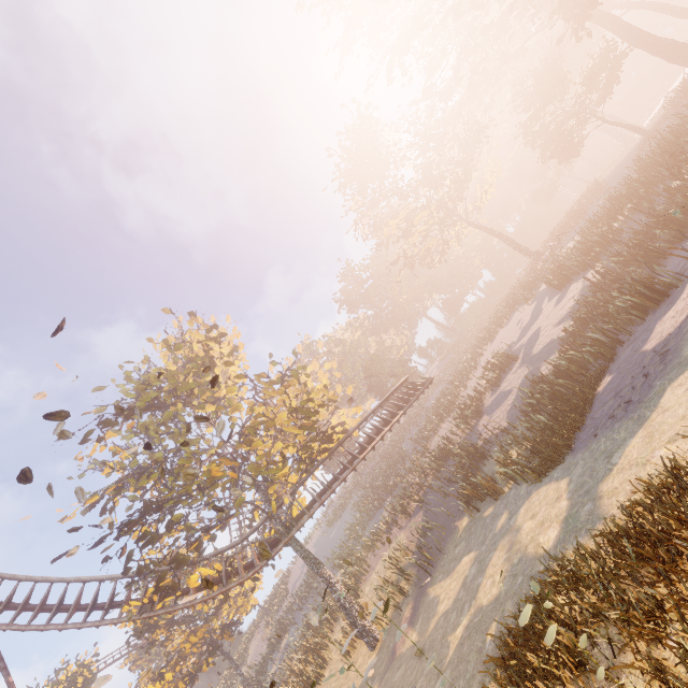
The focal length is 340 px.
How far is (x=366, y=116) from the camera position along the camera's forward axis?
3866 centimetres

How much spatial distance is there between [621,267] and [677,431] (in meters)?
14.5

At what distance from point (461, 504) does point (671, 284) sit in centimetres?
1285

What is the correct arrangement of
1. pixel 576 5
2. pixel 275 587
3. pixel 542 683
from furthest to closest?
pixel 275 587 → pixel 576 5 → pixel 542 683

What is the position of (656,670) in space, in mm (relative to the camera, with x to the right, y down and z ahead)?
(3395, 3547, 3740)

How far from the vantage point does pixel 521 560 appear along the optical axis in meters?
8.70

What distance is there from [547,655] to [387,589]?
51.7 feet

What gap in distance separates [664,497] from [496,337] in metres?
35.1

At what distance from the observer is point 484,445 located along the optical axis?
1939 cm

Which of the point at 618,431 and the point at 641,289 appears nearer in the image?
the point at 618,431

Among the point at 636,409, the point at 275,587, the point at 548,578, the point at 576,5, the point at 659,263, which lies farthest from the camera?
the point at 275,587

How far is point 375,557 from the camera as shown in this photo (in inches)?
1041

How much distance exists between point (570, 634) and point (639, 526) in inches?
75.4

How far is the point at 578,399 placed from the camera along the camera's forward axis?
11953 millimetres

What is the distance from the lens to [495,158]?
129 feet

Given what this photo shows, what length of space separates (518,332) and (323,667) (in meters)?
27.2

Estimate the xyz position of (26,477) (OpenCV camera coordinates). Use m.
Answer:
(-6.97, 2.94, 7.55)

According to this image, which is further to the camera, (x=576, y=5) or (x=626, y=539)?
(x=576, y=5)

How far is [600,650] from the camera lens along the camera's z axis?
172 inches

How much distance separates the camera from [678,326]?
9016mm

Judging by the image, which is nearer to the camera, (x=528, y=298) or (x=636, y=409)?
(x=636, y=409)

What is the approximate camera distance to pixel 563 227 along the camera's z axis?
3516cm

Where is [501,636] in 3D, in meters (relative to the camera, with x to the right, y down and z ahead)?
(3.17, 5.89, 6.92)
